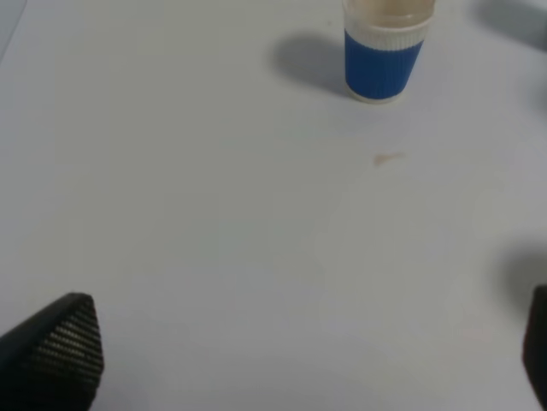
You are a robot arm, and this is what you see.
* **d(the tabletop at (214, 241), the blue-sleeved cup at (383, 60)):** 0.202 meters
* **the spot at pixel (480, 365) z distance from camera:** 0.337 meters
* **the spot at pixel (333, 211) distance from the spot at pixel (25, 221):** 0.247 meters
* **the spot at pixel (181, 235) to the spot at pixel (91, 235) straight line:** 0.070 meters
